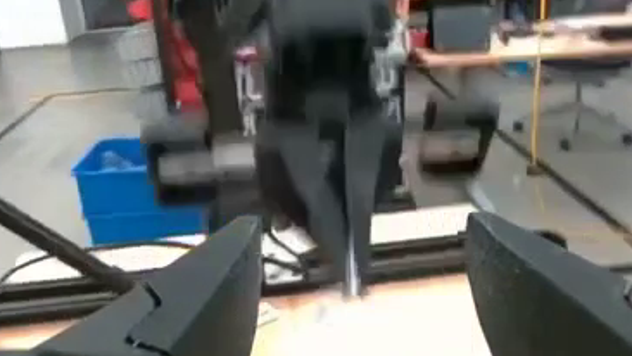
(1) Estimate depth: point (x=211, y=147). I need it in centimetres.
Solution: The distance from the camera to point (x=211, y=147) is 29.6 cm.
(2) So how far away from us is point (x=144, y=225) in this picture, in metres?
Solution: Measured from the camera, point (x=144, y=225) is 2.443 m away.
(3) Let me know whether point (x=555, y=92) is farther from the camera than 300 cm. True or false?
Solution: True
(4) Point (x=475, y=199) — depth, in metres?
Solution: From where the picture was taken, point (x=475, y=199) is about 2.730 m away.
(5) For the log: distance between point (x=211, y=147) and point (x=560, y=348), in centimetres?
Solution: Going straight from point (x=211, y=147) to point (x=560, y=348) covers 24.0 cm.
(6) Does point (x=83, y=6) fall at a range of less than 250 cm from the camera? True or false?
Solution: False
